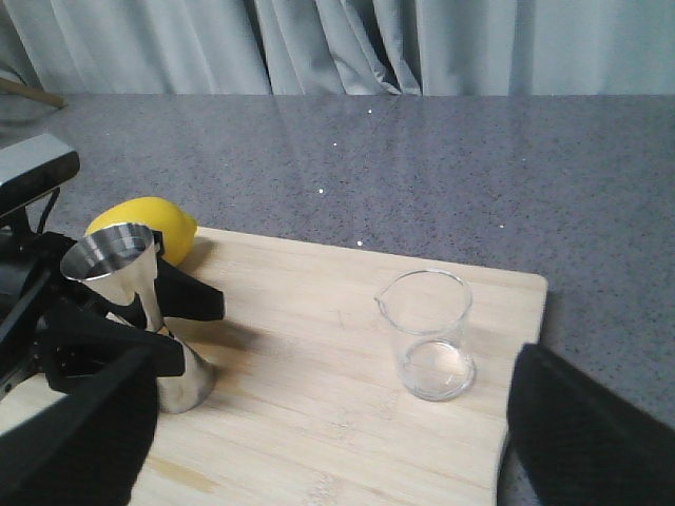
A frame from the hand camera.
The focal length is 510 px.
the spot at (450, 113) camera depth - 61.8cm
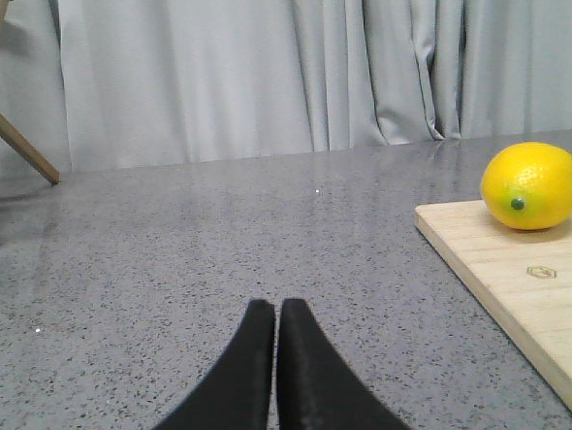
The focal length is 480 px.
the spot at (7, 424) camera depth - 24.6cm
